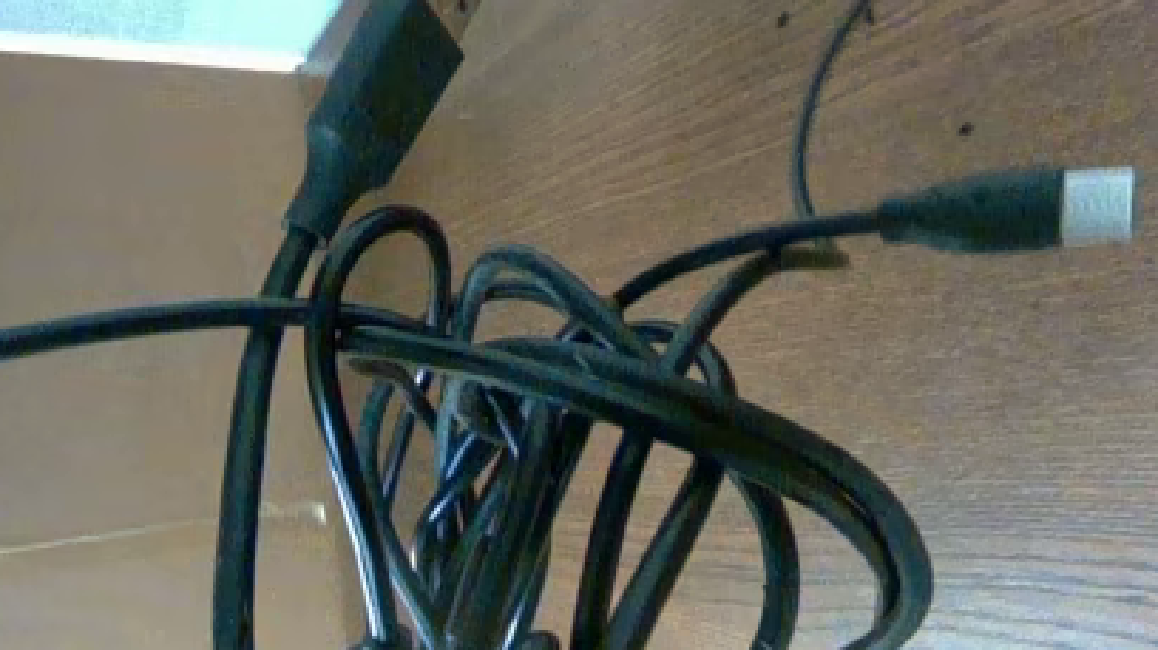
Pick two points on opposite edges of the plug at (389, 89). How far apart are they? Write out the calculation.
Actual size ≈ 1.4 cm
Opposite edges: (340, 62), (429, 111)
Apparent size = √((429 - 340)² + (111 - 62)²) = 102 px
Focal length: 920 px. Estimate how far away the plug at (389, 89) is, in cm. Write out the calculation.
Depth = focal length × actual size / apparent size = 920 × 1.4 / 102 = 12.6 cm
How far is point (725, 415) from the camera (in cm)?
10.7
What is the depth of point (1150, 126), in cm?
21.0
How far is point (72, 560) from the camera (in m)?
0.757
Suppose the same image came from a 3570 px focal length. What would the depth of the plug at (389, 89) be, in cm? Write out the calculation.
Depth = focal length × actual size / apparent size = 3570 × 1.4 / 102 = 49.0 cm
